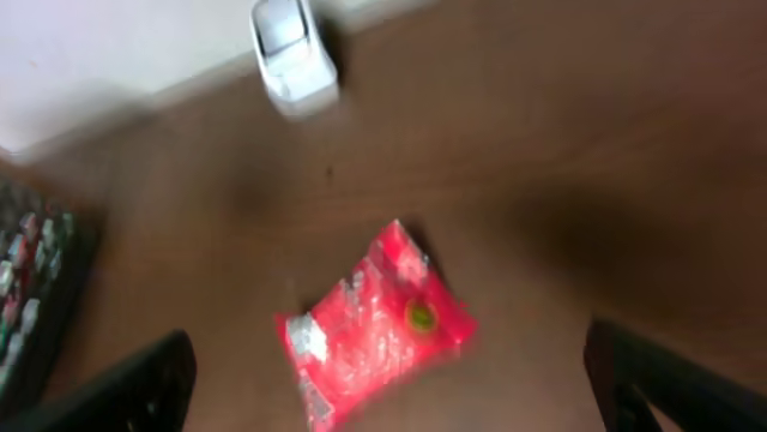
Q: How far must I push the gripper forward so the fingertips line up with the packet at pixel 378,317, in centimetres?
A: 17.3
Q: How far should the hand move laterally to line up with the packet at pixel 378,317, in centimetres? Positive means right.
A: -0.3
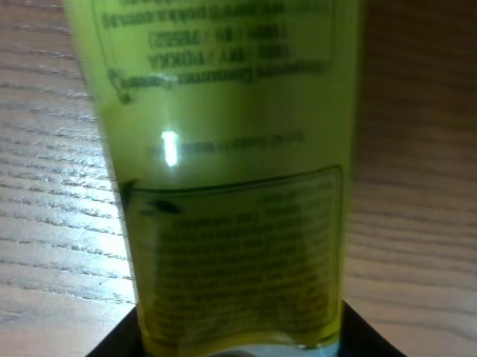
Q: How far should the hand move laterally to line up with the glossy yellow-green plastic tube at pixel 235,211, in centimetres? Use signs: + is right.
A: 0.1
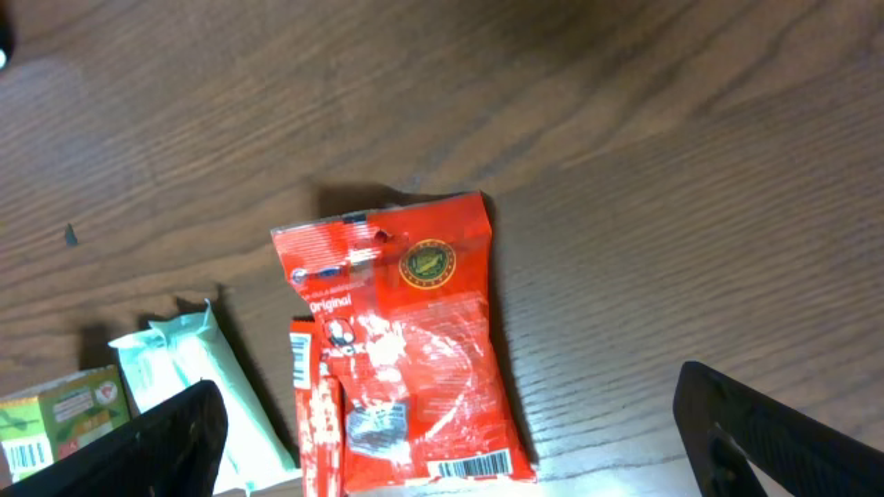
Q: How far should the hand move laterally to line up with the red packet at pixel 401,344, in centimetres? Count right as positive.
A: -1.9
